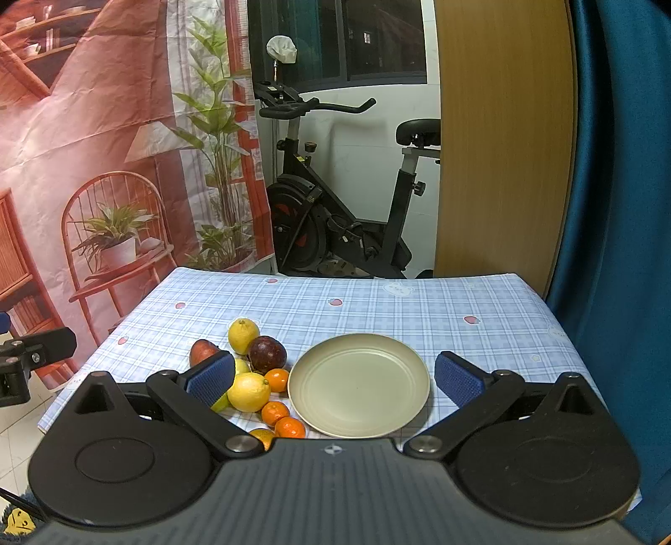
Where along the depth axis is pixel column 299, row 111, counting from the camera? Answer in mm.
Answer:
1006
Depth ordering question: pixel column 544, row 258 in front of pixel column 497, row 492 relative to the camera?
Answer:
No.
What's the camera depth reading for pixel column 580, row 322? Answer in mm.
Answer:
447
Quick one: pixel column 334, row 134 nearer the lens than pixel column 199, row 241?
Answer:
No.
